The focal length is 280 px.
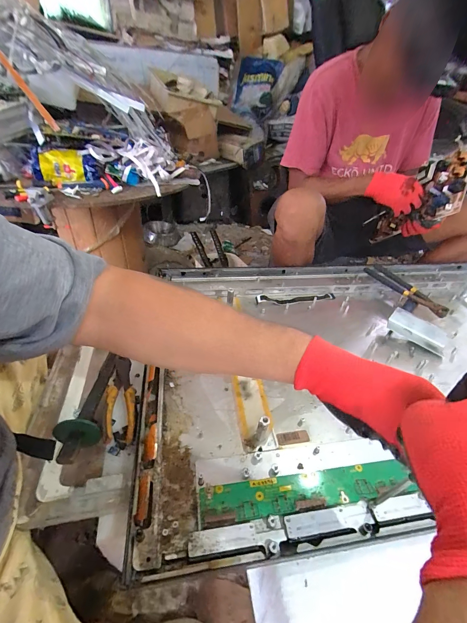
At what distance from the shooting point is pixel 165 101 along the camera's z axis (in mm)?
1358

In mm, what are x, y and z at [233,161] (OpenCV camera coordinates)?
(1, -863, 1594)

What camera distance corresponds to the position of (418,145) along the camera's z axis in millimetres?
994

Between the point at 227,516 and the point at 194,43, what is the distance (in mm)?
1981

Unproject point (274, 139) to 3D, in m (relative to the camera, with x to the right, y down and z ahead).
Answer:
(0.287, -1.202, 1.932)

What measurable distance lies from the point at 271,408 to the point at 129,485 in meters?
0.236

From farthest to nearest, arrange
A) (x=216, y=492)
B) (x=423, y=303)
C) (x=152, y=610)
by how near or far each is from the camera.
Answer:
(x=423, y=303) > (x=152, y=610) > (x=216, y=492)

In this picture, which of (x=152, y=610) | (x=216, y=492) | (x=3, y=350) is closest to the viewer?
(x=3, y=350)

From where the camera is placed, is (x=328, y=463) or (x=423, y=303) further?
(x=423, y=303)

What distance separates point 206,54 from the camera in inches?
60.30

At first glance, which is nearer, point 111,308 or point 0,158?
point 111,308

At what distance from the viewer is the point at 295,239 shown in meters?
0.710

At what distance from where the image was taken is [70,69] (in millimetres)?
776

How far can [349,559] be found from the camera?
0.334 m

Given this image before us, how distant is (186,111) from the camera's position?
1.355 m

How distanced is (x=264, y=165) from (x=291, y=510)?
1.791 m

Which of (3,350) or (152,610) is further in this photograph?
(152,610)

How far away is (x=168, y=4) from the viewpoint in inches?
55.57

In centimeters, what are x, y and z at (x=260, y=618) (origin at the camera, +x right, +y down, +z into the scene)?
(4.5, 51.0, 46.1)

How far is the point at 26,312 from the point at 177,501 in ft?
0.958

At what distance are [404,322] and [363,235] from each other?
0.449 meters

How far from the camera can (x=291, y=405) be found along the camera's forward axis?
47.5cm

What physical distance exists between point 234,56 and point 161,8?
17.61 inches
